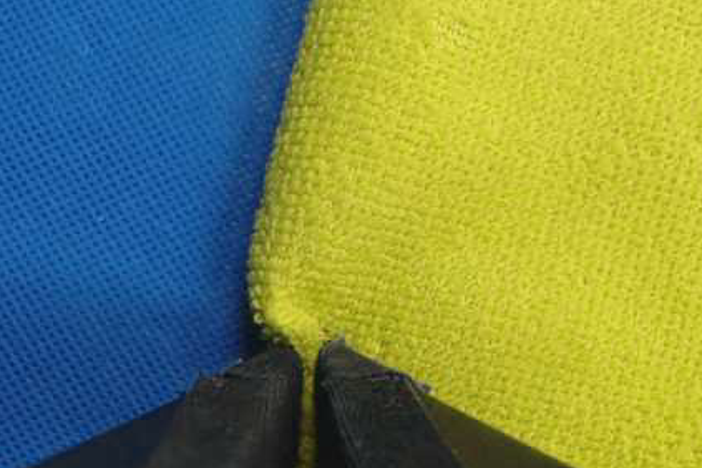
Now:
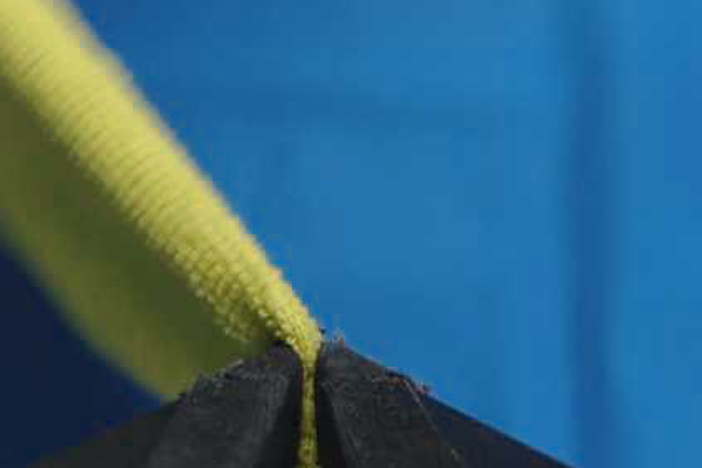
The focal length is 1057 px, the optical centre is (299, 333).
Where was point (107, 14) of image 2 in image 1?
out of view
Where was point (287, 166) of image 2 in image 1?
out of view
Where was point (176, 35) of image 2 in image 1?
out of view
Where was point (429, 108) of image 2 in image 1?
out of view
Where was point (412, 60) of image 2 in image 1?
out of view
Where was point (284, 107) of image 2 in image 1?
out of view
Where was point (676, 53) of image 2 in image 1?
out of view
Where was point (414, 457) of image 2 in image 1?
on the gripper
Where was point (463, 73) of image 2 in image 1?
out of view
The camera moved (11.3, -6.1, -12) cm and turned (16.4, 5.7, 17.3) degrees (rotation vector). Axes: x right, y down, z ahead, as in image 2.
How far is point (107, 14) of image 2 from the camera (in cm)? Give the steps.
Same point in image 1: out of view, so can't triangulate
Estimated depth ~ 31.2 cm
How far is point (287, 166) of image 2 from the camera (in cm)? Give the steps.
Same point in image 1: out of view, so can't triangulate
Estimated depth ~ 30.2 cm
